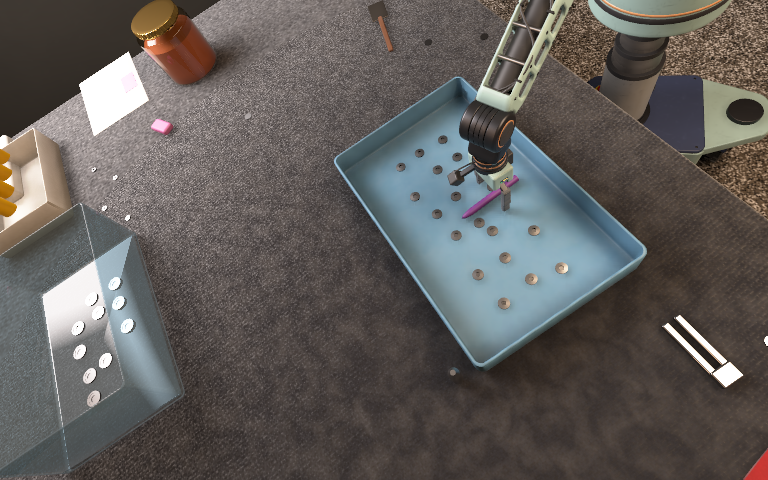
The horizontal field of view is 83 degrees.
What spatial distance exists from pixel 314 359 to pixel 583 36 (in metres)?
1.97

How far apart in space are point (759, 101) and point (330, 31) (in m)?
1.44

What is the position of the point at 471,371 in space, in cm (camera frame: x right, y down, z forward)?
(17.1, 25.6, 84.7)

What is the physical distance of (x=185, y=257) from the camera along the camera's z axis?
3.769 feet

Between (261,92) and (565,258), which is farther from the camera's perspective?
(261,92)

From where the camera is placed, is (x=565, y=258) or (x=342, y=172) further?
(x=342, y=172)

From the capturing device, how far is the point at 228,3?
5.204 ft

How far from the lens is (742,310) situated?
77.2cm

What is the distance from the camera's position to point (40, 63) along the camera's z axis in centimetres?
214.2

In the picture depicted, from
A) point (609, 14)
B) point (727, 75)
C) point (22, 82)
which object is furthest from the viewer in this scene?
point (22, 82)

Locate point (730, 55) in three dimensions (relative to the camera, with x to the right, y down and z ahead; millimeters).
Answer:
(1443, -768, 1809)

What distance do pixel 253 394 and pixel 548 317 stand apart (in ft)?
2.09

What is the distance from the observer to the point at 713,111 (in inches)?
58.26

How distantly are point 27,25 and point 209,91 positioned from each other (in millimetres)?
1339

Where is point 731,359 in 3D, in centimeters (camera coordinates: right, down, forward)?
(59.7, 20.5, 74.6)

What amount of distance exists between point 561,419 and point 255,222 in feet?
2.73

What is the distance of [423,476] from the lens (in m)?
0.79

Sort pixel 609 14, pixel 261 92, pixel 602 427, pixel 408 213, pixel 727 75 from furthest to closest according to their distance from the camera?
pixel 727 75 → pixel 261 92 → pixel 609 14 → pixel 408 213 → pixel 602 427

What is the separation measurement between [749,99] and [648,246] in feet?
3.38

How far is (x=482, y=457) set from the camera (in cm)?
78.2

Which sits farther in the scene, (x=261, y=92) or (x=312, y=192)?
(x=261, y=92)

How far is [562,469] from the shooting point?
74.4 cm

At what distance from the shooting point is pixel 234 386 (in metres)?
0.96
